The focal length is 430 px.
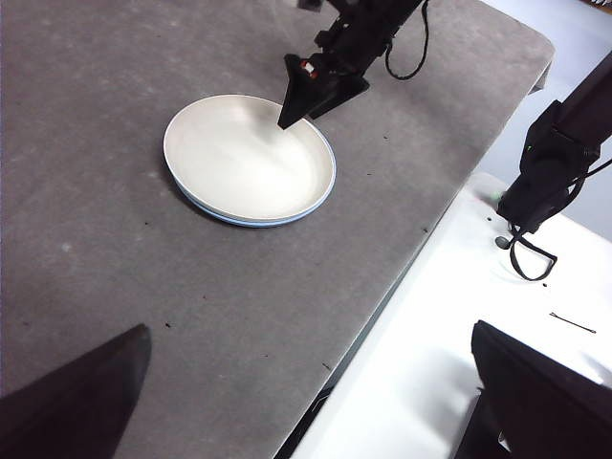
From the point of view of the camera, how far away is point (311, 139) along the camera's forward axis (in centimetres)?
56.8

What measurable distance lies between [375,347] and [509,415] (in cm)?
35.6

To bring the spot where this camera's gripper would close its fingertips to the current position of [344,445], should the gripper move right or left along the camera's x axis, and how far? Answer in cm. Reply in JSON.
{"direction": "right", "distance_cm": 2.7}

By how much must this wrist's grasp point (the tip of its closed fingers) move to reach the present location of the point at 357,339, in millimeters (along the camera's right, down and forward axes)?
(45, 85, 330)

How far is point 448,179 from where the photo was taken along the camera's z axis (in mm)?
606

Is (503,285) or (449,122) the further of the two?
(449,122)

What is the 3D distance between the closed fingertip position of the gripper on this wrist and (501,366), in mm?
48

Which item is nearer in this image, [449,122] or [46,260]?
[46,260]

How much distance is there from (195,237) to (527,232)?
41.6 cm

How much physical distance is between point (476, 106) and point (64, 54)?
62.0 cm

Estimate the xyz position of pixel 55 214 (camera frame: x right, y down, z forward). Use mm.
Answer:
(-272, -16, 463)

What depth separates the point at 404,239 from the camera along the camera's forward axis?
0.533m

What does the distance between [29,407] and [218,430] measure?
33.2cm

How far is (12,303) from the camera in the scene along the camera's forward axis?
404 millimetres

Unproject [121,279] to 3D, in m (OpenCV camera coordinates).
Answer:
(-0.191, 0.050, 0.436)

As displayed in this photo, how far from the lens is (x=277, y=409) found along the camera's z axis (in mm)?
396

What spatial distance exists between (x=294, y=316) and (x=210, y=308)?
0.085 metres

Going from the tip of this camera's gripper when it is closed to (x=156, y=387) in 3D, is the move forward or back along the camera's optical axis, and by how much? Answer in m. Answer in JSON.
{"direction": "forward", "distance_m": 0.264}

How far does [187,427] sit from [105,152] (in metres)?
0.332

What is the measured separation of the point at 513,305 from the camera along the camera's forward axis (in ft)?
1.657

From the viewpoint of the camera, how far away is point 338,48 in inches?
18.82

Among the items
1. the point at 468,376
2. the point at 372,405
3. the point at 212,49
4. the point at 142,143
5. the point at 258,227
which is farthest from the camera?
the point at 212,49

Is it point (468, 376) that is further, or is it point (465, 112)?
point (465, 112)

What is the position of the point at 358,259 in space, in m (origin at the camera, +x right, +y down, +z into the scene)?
(0.052, 0.034, 0.504)

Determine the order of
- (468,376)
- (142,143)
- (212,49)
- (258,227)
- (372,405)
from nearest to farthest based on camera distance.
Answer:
(372,405) → (468,376) → (258,227) → (142,143) → (212,49)

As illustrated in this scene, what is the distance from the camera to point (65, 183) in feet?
1.596

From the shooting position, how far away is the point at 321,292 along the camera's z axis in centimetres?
47.1
